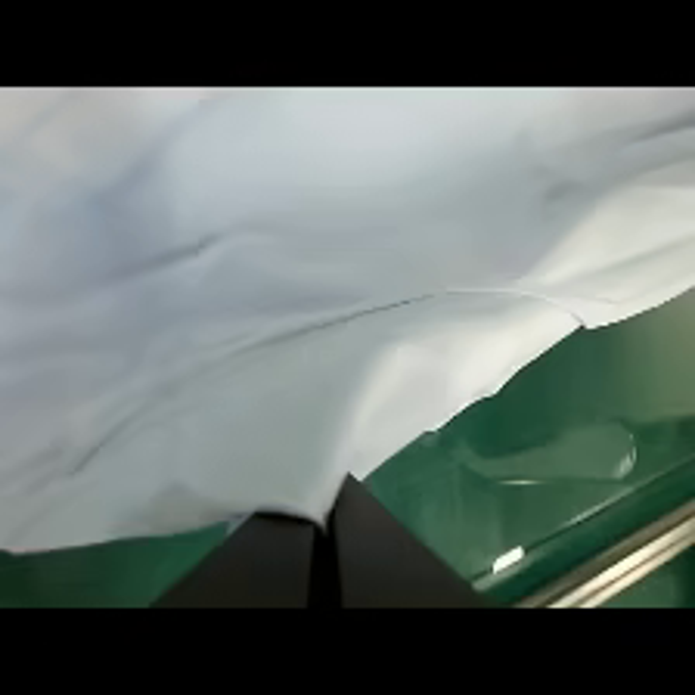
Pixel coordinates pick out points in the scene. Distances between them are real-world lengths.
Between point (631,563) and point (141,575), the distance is 13.8 inches.
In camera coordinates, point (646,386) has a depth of 19.7 inches.
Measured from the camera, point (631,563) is 20.7 inches away.
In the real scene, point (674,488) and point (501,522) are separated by 6.3 inches, point to point.
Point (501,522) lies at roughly 18.2 inches from the camera.
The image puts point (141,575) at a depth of 13.9 inches.
